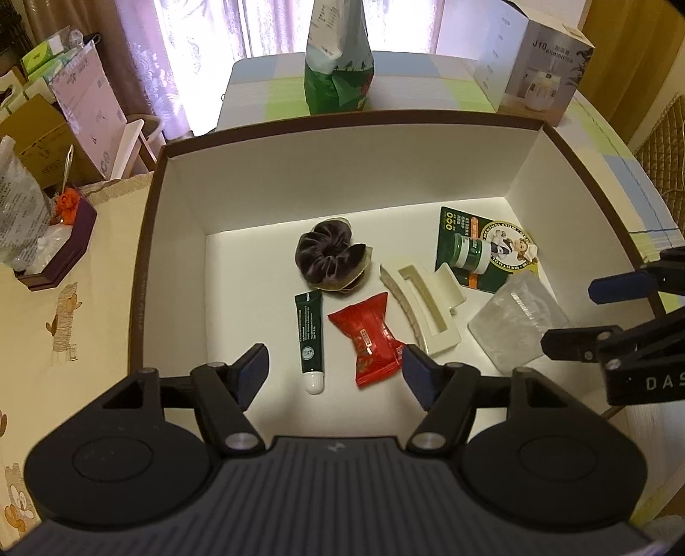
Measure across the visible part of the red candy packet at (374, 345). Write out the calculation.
True size ≈ 6.3 cm
Opposite edges: (357, 303), (388, 378)
Apparent size = √((388 - 357)² + (378 - 303)²) = 81 px
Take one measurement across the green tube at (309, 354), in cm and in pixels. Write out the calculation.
True size ≈ 8.5 cm
Opposite edges: (308, 291), (311, 395)
Apparent size = √((311 - 308)² + (395 - 291)²) = 104 px
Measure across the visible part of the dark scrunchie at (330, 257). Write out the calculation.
True size ≈ 5.3 cm
Opposite edges: (304, 281), (352, 240)
Apparent size = √((352 - 304)² + (281 - 240)²) = 63 px
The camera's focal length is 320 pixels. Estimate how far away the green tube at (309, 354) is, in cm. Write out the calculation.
Distance from the camera = focal length × true size / apparent size = 320 × 8.5 / 104 = 26.2 cm
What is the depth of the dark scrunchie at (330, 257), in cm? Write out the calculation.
Distance from the camera = focal length × true size / apparent size = 320 × 5.3 / 63 = 26.9 cm
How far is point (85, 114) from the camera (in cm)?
64.3
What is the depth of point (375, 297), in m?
0.255
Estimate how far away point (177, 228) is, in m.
0.215
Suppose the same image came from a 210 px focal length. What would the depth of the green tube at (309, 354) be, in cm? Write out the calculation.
Distance from the camera = focal length × true size / apparent size = 210 × 8.5 / 104 = 17.2 cm
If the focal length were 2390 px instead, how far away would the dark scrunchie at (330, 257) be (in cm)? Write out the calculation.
Distance from the camera = focal length × true size / apparent size = 2390 × 5.3 / 63 = 201.1 cm
